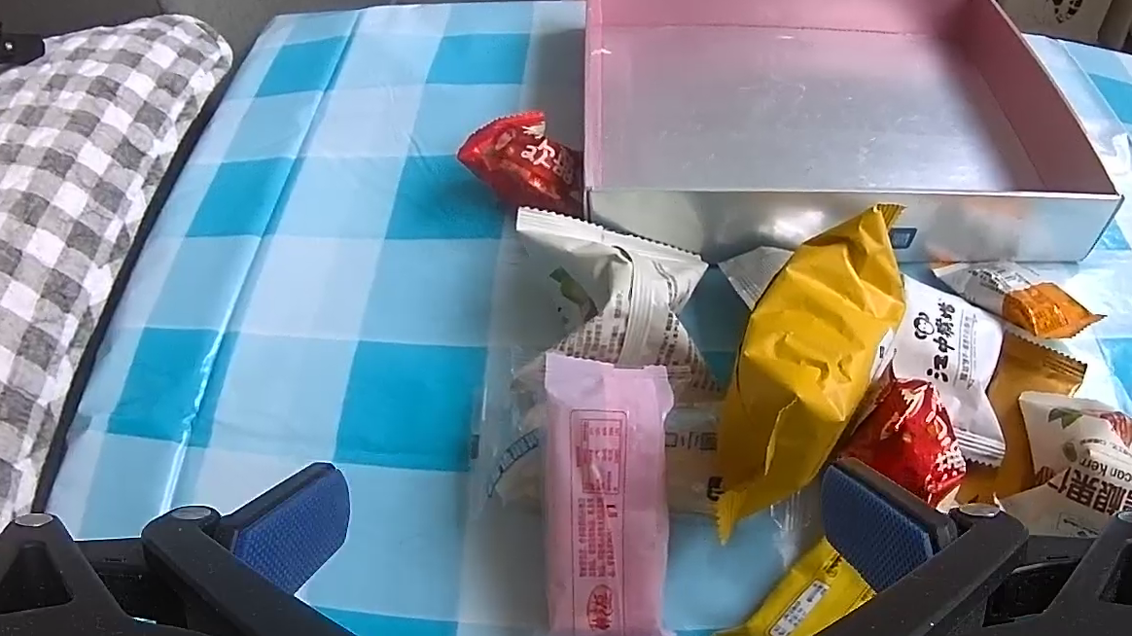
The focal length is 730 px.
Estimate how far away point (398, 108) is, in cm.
38.4
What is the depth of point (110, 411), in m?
0.266
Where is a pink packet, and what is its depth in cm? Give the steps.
Location: (604, 412)
Opposite edges: (546, 508), (666, 508)
Apparent size = 666 - 546 = 120 px
Actual size ≈ 3.6 cm
Depth = focal length × actual size / apparent size = 730 × 3.6 / 120 = 21.9 cm
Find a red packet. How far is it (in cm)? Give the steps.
Location: (512, 154)
Opposite edges: (503, 200), (558, 142)
Apparent size = √((558 - 503)² + (200 - 142)²) = 80 px
Actual size ≈ 3.5 cm
Depth = focal length × actual size / apparent size = 730 × 3.5 / 80 = 31.9 cm
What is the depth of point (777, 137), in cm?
36.2
